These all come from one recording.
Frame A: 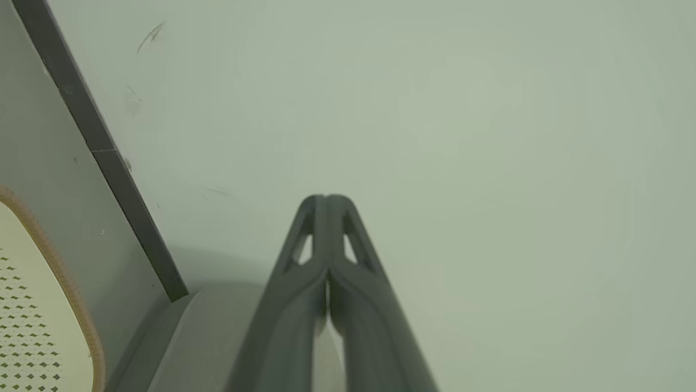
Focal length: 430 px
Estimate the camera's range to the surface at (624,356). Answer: ~80.4 cm
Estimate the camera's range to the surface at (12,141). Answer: ~51.6 cm
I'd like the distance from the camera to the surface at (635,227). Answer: ~63.0 cm
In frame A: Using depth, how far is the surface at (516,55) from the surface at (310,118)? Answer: ~26.9 cm
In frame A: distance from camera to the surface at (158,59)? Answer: ~55.1 cm
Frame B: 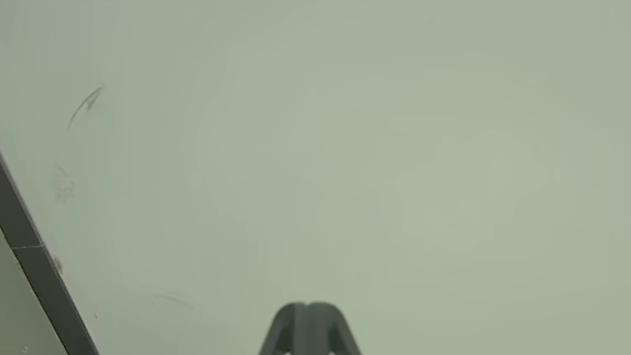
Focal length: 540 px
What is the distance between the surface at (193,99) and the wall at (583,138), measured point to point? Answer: ~37.5 cm
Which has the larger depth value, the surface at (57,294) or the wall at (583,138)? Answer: The surface at (57,294)
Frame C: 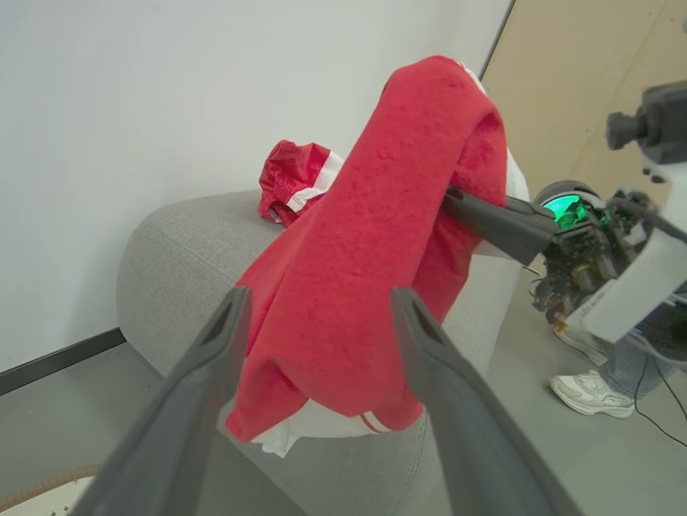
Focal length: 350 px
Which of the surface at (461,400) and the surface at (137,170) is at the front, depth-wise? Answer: The surface at (461,400)
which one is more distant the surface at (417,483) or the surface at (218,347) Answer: The surface at (417,483)
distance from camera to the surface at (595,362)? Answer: ~123.3 cm
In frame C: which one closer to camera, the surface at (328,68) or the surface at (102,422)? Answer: The surface at (102,422)
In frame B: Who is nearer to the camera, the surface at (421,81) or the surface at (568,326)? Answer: The surface at (421,81)
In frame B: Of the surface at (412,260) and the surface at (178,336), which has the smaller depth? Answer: The surface at (412,260)
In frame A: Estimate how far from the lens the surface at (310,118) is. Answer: ~58.5 cm
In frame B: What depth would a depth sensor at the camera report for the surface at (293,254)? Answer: ~61.9 cm
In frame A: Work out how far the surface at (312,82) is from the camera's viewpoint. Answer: ~55.1 cm
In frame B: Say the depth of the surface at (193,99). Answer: ~55.6 cm
